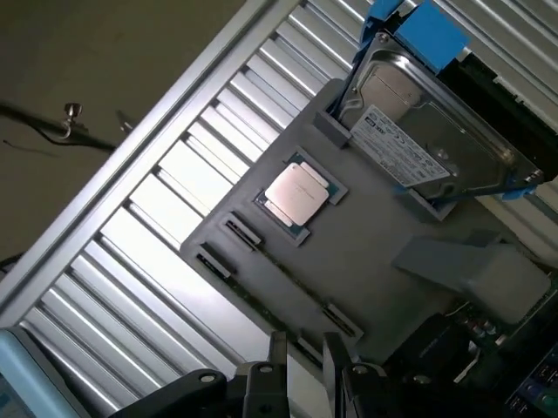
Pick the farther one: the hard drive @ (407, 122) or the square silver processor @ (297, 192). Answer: The square silver processor.
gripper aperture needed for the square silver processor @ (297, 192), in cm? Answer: 4.9 cm.
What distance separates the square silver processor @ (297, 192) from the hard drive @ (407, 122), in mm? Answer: 115 mm.
